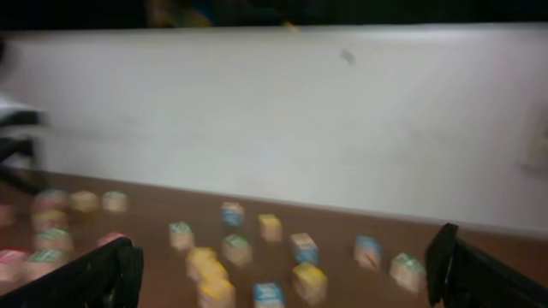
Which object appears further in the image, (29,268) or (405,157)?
(405,157)

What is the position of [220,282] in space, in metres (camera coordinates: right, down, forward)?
(-0.066, 0.168, 0.359)

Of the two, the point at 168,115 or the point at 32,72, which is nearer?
the point at 168,115

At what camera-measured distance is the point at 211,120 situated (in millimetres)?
656

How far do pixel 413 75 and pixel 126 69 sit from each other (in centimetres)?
64.5

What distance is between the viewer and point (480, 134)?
0.53 meters

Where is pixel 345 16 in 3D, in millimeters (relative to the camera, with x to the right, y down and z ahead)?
(146, -271, 547)

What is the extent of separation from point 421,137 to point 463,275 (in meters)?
0.55

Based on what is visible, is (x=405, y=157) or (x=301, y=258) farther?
(x=405, y=157)

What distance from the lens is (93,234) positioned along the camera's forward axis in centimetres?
50.6

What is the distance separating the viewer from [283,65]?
58.4 centimetres

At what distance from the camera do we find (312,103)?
0.59 m

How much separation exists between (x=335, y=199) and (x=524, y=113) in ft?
1.28

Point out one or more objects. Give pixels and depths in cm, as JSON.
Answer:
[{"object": "plain white wall", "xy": [274, 111], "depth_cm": 61.6}]

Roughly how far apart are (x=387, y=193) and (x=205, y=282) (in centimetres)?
43.0

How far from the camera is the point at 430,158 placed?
56.7 centimetres

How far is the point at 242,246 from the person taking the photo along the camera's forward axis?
0.45 m

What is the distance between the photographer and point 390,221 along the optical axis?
59.2cm
